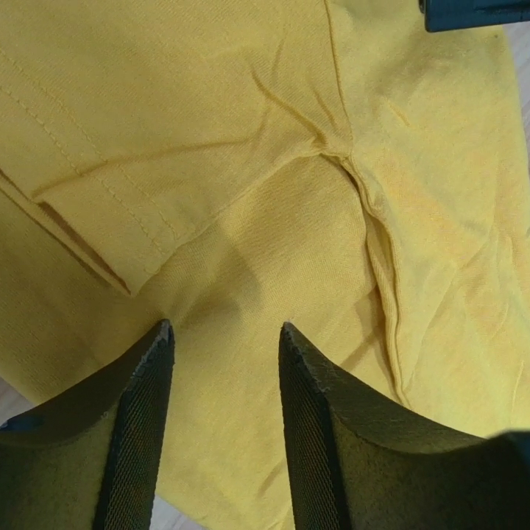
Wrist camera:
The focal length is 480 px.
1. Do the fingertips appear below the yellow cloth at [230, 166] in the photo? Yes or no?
Yes.
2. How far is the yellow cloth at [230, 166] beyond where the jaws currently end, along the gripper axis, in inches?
Approximately 1.4 in.
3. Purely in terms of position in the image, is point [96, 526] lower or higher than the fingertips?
Lower.
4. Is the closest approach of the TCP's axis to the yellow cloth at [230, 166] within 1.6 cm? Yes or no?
no
